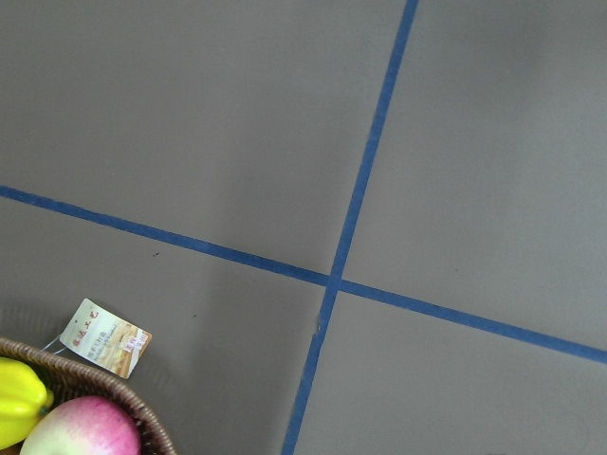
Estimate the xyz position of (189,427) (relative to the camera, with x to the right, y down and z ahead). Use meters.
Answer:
(-0.099, 0.173, 0.375)

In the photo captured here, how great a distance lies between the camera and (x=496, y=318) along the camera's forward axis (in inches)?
14.14

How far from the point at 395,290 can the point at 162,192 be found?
0.732 ft

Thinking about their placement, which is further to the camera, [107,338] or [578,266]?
[107,338]

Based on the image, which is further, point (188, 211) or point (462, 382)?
point (188, 211)

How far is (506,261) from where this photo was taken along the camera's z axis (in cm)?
36.2

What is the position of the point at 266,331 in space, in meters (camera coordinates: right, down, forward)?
(-0.032, 0.090, 0.376)

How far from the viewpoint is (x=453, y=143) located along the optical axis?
1.226ft

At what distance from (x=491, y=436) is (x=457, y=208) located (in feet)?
0.613

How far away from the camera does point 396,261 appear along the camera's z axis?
37.0 cm

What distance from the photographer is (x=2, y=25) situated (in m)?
0.425

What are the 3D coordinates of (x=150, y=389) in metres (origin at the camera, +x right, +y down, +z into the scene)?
(-0.134, 0.142, 0.381)

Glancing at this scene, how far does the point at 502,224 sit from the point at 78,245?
37.2 cm

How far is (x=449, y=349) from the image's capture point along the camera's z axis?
1.184 feet

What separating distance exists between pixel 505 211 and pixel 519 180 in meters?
0.029

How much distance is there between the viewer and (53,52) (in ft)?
1.370

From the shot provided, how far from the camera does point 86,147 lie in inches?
15.99

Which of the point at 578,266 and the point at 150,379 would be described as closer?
the point at 578,266

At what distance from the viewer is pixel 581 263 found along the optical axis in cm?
35.6

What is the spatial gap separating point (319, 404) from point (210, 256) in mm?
157

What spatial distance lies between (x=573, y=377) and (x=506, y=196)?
154mm
